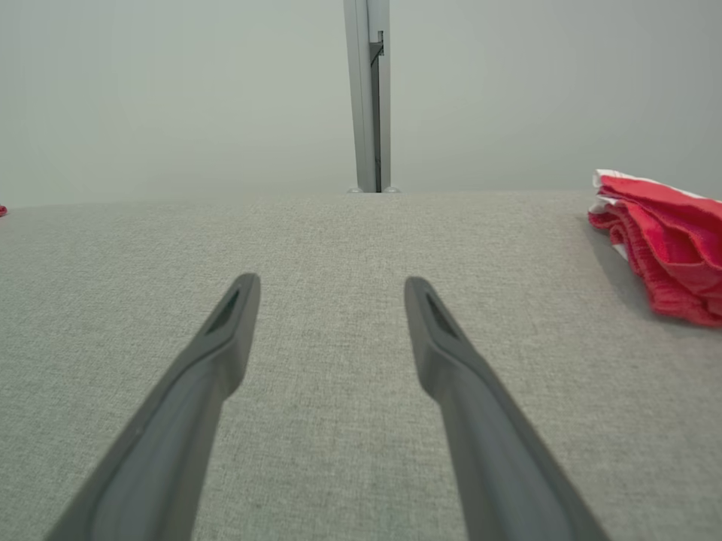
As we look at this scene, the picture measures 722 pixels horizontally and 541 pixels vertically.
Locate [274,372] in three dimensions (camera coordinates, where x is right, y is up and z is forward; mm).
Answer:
(-48, -56, 201)

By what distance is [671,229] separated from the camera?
0.212 meters

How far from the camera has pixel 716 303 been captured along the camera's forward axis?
20.3 cm

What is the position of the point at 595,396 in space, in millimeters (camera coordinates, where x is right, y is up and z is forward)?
(112, -60, 182)

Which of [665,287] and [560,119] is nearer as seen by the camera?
[665,287]

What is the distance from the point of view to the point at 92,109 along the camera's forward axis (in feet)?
2.255

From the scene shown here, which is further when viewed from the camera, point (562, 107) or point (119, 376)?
point (562, 107)

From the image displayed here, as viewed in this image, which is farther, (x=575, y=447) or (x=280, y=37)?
(x=280, y=37)

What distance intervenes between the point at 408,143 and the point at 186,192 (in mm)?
479

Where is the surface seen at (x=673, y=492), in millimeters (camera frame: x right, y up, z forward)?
(123, -87, 146)

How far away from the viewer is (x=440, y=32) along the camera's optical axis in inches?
21.60

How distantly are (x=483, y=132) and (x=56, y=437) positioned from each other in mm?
656

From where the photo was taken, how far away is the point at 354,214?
0.360 meters

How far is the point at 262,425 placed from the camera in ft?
0.582

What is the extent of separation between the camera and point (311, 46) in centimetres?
58.0

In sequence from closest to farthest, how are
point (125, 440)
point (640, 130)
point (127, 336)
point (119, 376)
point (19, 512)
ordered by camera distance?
point (125, 440)
point (19, 512)
point (119, 376)
point (127, 336)
point (640, 130)

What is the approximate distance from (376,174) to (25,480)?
642 mm

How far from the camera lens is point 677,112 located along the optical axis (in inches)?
22.15

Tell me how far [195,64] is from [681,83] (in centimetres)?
76.8

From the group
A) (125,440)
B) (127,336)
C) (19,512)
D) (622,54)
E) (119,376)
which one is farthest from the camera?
(622,54)

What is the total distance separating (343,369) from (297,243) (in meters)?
0.144

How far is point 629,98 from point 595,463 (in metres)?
0.611

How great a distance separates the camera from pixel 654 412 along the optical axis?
0.174 meters
